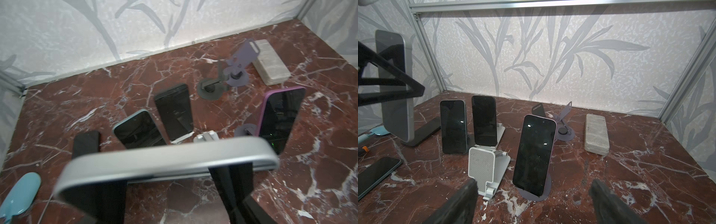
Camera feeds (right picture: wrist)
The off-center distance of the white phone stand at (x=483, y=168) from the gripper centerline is 11.0cm left.
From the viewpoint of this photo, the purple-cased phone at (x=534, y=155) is 25.6cm away.
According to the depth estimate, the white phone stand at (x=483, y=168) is 27.7cm from the camera.
